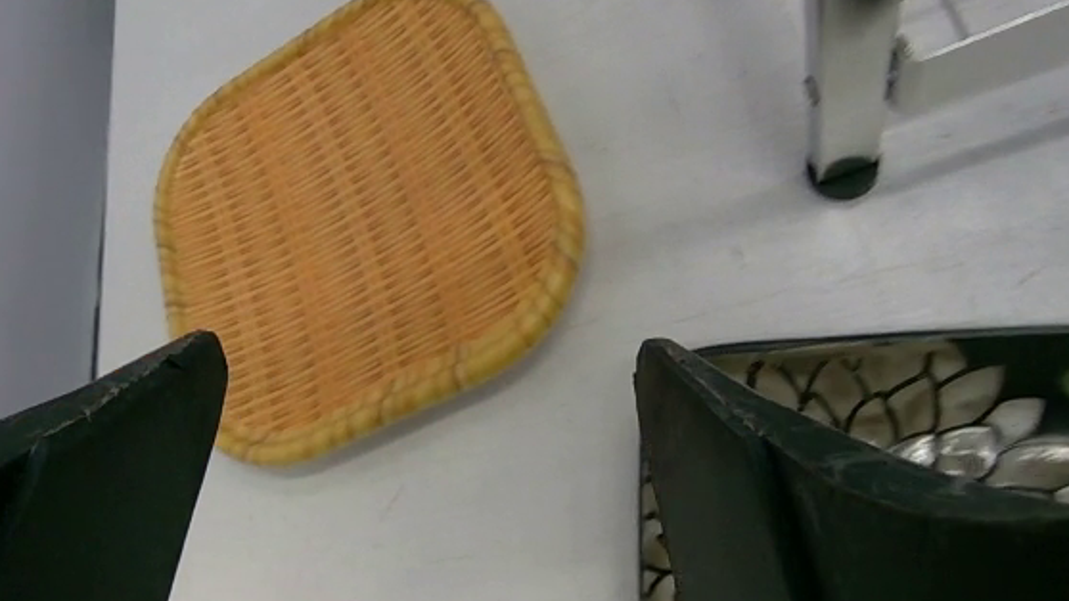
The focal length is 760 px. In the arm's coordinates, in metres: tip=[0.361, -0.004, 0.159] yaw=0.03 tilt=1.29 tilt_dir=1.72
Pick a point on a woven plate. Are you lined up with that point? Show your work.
Woven plate: at (372, 205)
Where the gripper would land if it went straight down: (591, 453)
Offset right in the image ~ -0.092 m
Offset up in the image ~ 0.114 m
Image right, in the arm's axes = (cos(yaw), sin(yaw)) = (cos(0.03), sin(0.03)) = (1.000, 0.030)
Image up, in the arm's axes = (-sin(yaw), cos(yaw)) = (-0.030, 1.000)
Move = offset right * image right + offset up * image up = -0.092 * (1.000, 0.030) + 0.114 * (-0.030, 1.000) = (-0.095, 0.111) m
New position = tip + move = (0.361, -0.004) + (-0.095, 0.111) = (0.266, 0.107) m
Length of the move = sqrt((-0.095)**2 + 0.111**2) = 0.146 m
Lined up (within 0.02 m)? 0.146 >= 0.02, so no
